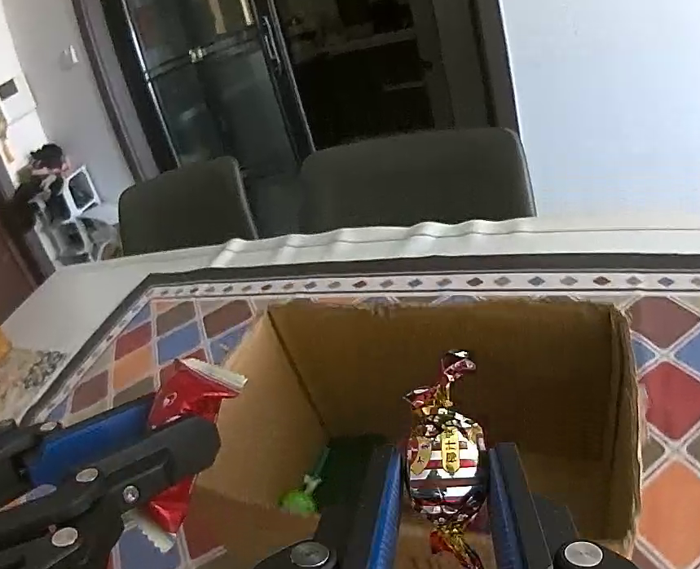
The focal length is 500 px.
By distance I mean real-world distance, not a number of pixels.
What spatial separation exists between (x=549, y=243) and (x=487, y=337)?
13.58 inches

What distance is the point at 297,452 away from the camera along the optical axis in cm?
35.7

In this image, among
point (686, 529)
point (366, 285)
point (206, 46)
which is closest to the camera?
point (686, 529)

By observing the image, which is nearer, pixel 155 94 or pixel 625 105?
pixel 625 105

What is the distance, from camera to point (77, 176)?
1.969 m

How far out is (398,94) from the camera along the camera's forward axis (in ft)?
10.505

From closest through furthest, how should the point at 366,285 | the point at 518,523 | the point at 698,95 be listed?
the point at 518,523
the point at 366,285
the point at 698,95

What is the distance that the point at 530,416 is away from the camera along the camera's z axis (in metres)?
0.303

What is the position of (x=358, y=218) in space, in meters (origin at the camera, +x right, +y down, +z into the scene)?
(0.012, -0.100, 0.764)

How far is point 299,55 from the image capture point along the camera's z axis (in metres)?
3.349

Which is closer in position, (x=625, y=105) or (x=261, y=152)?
(x=625, y=105)

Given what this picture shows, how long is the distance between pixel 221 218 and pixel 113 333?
0.338m

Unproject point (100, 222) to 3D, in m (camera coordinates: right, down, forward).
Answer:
(-1.056, -0.272, 1.919)

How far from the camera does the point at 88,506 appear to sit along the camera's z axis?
9.9 centimetres

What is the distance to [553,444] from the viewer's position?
1.013ft

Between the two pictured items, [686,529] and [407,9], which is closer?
[686,529]

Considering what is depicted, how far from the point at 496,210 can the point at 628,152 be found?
787mm

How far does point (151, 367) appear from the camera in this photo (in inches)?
23.97

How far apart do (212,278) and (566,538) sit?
736mm

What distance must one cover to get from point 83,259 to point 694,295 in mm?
2248

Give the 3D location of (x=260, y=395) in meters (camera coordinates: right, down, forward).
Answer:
(-0.061, 0.072, 0.325)

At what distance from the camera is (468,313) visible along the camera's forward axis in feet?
0.910

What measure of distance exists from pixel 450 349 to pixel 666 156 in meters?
1.217
